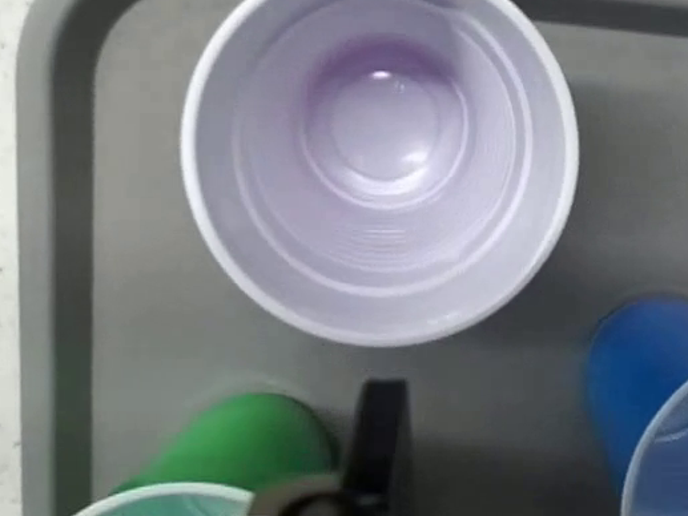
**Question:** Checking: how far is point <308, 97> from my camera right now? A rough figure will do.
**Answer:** 0.34 meters.

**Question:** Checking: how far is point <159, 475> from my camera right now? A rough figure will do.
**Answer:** 0.29 meters.

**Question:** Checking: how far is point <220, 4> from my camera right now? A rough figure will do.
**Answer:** 0.34 meters.

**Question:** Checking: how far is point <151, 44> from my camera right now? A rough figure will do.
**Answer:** 0.34 meters.

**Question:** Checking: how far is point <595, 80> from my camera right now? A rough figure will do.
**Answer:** 0.34 meters.

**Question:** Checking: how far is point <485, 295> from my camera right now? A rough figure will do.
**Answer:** 0.24 meters.

